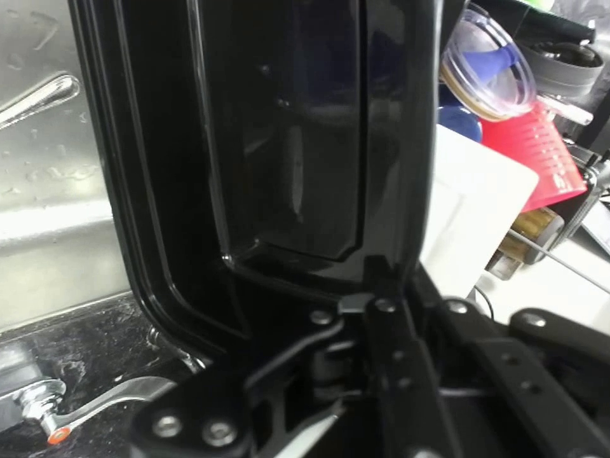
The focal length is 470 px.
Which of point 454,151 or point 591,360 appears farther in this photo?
point 454,151

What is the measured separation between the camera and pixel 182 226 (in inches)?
8.64

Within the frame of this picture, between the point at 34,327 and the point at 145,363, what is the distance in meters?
0.12

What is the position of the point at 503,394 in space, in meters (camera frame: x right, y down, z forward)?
(0.037, 0.031, 0.087)

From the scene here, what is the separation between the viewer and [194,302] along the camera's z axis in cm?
22.1

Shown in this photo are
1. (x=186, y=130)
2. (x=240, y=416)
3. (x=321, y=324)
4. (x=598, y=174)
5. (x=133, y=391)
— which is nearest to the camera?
(x=240, y=416)

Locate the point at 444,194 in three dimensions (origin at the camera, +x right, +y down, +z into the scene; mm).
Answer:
(94, -23, 313)

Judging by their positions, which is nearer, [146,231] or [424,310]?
[424,310]

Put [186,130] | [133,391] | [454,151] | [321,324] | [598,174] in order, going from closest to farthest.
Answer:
1. [321,324]
2. [186,130]
3. [454,151]
4. [133,391]
5. [598,174]

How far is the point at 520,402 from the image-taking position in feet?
0.28

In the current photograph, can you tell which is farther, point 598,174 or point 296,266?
point 598,174

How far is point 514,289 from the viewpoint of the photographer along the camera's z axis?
3.491 ft

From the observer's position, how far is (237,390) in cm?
9.3

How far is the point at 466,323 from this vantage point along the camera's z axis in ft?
0.39

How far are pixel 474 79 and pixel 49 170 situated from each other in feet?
1.33

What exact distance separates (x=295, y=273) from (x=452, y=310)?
10.5cm

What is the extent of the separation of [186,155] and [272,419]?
141 mm

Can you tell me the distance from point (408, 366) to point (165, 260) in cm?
15.2

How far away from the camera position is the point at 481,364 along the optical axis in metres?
0.10

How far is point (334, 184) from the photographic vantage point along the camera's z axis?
200 mm

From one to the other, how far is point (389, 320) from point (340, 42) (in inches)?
4.38

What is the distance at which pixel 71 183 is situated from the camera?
1.628ft

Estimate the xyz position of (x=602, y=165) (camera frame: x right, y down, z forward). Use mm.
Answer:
(721, -155, 1118)
